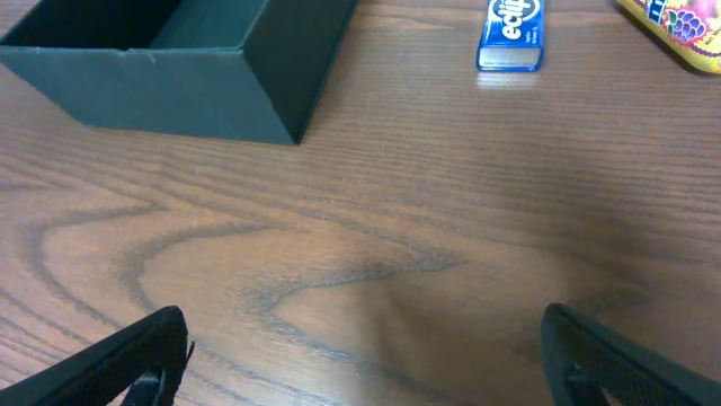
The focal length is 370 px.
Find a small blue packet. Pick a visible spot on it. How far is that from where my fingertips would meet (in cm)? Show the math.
Where the fingertips would meet: pixel (356, 335), depth ~ 9.5 cm
Small blue packet: pixel (512, 40), depth ~ 22.3 cm
Ahead = object depth - fingertip depth = 22.3 - 9.5 = 12.8 cm
Right of the fingertips ~ 9.5 cm
Down from the fingertips ~ -13.4 cm
Total distance = sqrt(ahead**2 + right**2 + down**2) = sqrt(12.8**2 + 9.5**2 + (-13.4)**2) = 20.8 cm
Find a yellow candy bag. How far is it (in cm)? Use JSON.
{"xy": [682, 20], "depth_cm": 20.1}
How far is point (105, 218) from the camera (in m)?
0.252
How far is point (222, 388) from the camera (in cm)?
18.0
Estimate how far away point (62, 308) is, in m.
0.223
